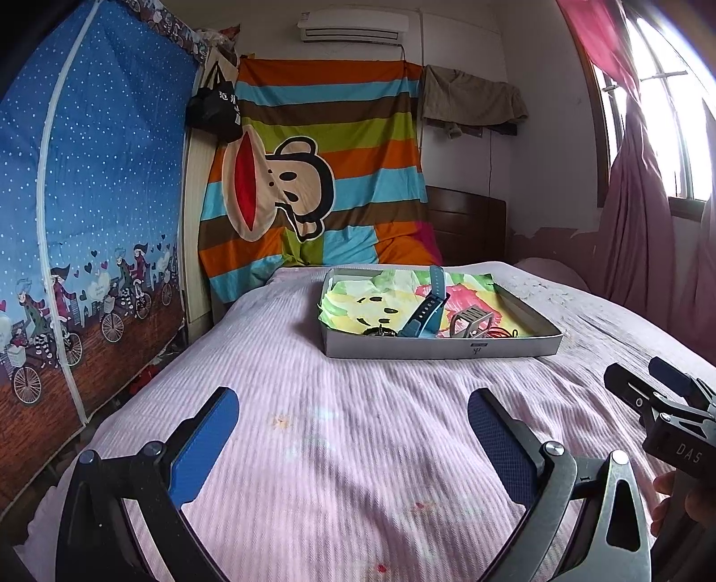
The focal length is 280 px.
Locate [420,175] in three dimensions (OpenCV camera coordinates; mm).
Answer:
(431, -882, 1585)

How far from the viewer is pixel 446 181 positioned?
1.655 meters

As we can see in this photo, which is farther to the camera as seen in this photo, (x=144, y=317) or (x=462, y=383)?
(x=144, y=317)

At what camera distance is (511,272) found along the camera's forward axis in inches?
23.98

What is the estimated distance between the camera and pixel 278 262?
130.3cm

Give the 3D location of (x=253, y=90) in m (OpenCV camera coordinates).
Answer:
(-0.636, -1.400, 1.234)

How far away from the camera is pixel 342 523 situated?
122 mm

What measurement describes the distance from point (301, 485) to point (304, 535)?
0.034 meters

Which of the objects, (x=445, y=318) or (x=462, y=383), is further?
(x=445, y=318)

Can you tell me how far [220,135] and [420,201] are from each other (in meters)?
1.243

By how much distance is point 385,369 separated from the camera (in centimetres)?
29.0

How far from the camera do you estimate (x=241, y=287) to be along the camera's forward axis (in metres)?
1.319

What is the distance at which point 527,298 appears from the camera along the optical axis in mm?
496

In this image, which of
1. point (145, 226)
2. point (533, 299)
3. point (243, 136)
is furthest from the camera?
point (243, 136)

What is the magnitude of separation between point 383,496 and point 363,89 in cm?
203.9

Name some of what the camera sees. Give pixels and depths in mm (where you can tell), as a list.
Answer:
- pastel cartoon-print cloth [372, 296]: 481 mm
- blue watch band [425, 309]
- bed [313, 394]: 223 mm
- thin red cord [501, 331]

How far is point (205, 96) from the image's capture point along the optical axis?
0.820 meters

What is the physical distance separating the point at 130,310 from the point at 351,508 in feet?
3.055
